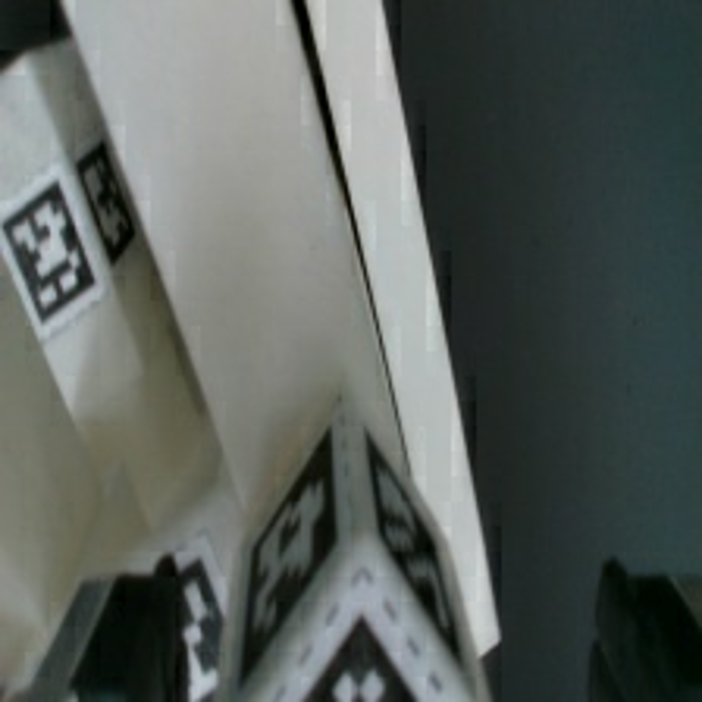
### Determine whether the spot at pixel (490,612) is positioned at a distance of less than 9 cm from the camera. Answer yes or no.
No

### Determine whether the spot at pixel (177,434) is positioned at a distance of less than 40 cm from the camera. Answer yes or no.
Yes

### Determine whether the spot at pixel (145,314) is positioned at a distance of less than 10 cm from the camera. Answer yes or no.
No

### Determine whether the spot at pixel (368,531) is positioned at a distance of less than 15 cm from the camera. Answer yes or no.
Yes

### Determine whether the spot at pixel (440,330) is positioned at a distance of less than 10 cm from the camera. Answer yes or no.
No

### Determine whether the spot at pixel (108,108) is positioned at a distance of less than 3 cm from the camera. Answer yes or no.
No

